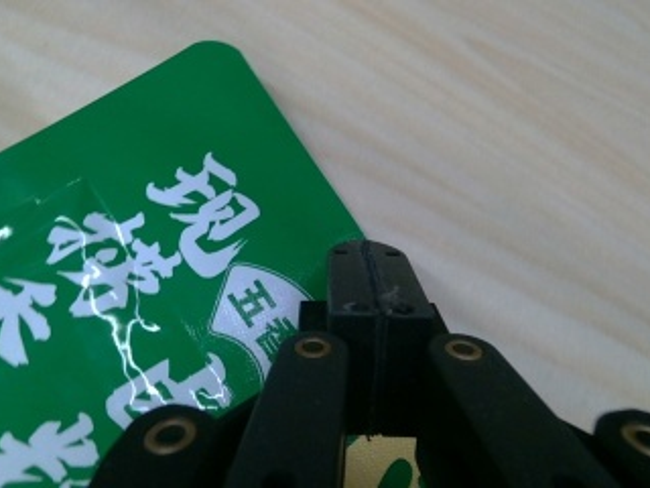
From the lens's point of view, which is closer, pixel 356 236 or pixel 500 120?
pixel 356 236

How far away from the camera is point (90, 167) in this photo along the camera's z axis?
0.091 m

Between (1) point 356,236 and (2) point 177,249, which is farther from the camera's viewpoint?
(1) point 356,236

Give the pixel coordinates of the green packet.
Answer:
[74, 295]

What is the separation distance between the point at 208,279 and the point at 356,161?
5.5 cm

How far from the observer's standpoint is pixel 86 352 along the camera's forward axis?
0.084 meters

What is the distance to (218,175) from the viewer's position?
9.6 cm

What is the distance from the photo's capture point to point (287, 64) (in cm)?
13.8

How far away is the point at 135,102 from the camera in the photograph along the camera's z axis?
9.9 cm

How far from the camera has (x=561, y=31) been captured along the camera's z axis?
15.8 cm

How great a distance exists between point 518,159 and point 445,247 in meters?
0.039

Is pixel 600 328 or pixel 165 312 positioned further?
pixel 600 328

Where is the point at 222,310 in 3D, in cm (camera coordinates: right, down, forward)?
(-2.4, 1.6, 10.5)

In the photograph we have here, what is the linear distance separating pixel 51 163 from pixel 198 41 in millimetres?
67

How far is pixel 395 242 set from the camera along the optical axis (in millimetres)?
124

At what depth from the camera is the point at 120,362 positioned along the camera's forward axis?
8.4 cm

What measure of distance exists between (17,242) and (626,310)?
152 mm

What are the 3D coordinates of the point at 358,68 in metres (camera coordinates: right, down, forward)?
(0.011, -0.056, 0.141)
